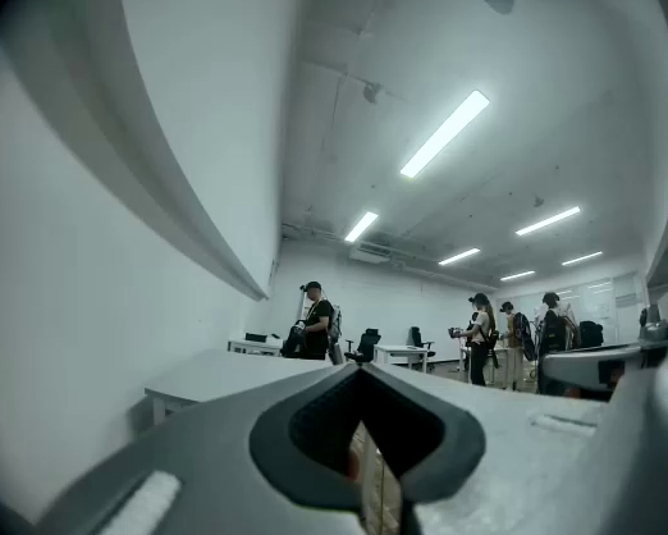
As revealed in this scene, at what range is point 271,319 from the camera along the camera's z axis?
4.131 metres

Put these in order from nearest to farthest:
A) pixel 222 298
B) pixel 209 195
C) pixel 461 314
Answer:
pixel 209 195
pixel 222 298
pixel 461 314

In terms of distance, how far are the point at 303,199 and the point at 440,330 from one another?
518.9 centimetres

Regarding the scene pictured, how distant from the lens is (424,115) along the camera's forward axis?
1671 millimetres

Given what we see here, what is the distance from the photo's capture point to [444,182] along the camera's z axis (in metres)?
2.567

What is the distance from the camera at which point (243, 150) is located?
1.011 metres

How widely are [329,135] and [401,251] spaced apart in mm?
3080

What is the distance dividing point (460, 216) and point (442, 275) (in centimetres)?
237.5

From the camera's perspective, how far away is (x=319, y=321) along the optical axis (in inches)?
89.39

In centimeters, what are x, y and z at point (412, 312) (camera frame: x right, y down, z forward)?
(218.7, 128.6, 504.3)

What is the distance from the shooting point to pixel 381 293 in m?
4.942

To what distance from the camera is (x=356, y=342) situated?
4.455 meters

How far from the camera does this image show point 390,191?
9.819ft

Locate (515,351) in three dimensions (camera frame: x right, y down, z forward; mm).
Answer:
(3207, 1535, 2436)

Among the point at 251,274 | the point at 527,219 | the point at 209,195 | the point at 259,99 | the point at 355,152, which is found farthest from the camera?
the point at 527,219

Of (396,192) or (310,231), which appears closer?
(396,192)

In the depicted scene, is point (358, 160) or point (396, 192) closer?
point (358, 160)

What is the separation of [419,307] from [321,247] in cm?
320.8

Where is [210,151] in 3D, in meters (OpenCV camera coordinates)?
(-0.510, -0.465, 0.658)

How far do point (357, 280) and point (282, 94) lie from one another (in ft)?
13.473

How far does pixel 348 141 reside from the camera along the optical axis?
2.205 metres

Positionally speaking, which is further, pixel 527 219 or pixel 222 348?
pixel 527 219

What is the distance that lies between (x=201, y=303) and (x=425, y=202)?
11.367ft
